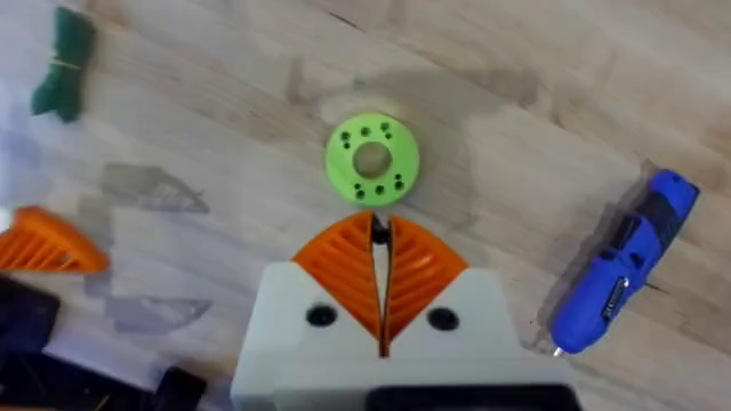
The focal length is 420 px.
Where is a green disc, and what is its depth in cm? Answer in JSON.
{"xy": [371, 152], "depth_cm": 41.2}
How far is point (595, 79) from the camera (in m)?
0.404
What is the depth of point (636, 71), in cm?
40.4
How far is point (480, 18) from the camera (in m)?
0.386
